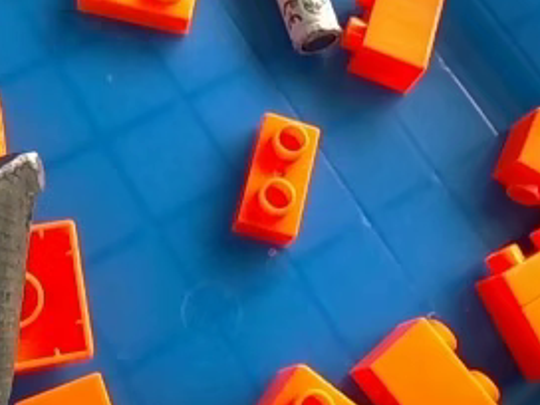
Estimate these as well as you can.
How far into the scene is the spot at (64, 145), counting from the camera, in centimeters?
about 18.6 cm
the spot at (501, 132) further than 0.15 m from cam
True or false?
true
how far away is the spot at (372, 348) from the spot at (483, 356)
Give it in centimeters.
about 2.7 cm
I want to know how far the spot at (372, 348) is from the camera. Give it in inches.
about 7.4 in
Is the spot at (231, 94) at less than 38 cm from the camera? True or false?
true
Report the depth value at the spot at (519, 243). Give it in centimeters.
about 20.4 cm
